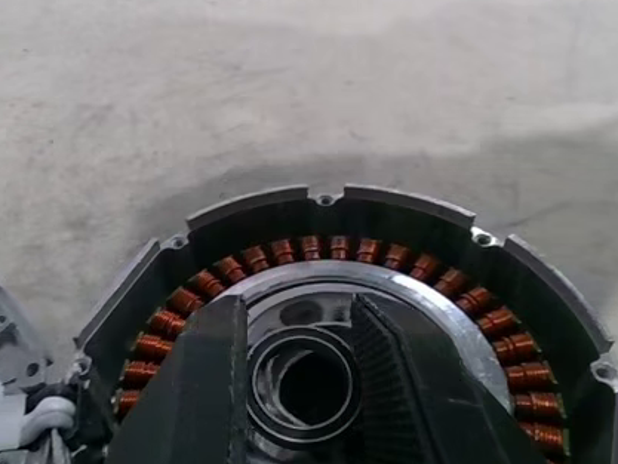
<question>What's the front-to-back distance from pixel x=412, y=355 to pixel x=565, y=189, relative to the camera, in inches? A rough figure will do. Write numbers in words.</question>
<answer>Three inches.</answer>
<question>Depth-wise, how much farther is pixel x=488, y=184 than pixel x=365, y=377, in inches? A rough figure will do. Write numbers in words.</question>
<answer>Three inches.</answer>
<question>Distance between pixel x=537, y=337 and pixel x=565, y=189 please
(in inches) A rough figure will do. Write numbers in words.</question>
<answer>Three inches.</answer>
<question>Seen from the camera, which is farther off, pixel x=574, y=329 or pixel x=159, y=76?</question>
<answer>Pixel x=159, y=76.</answer>
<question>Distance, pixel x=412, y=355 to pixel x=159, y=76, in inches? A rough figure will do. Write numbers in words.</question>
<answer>Seven inches.</answer>
